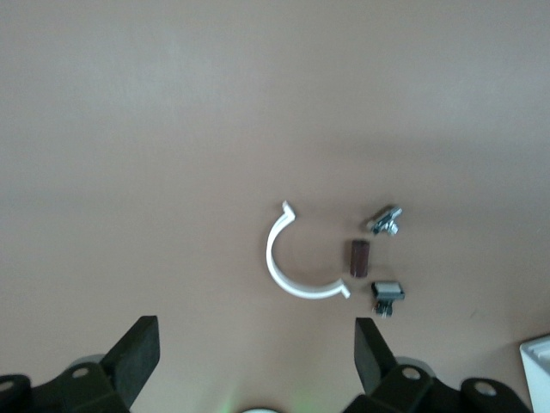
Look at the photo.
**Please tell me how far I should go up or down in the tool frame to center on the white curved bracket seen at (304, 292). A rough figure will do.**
0.12 m down

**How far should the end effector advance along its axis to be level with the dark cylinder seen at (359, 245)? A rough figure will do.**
0.39 m

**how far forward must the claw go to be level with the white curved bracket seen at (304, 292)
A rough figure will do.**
0.41 m

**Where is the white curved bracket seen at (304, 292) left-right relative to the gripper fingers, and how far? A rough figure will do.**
0.06 m to the right

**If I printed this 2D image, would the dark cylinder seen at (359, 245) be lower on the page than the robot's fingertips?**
No

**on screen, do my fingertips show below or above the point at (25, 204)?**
Below

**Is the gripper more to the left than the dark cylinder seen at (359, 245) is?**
Yes

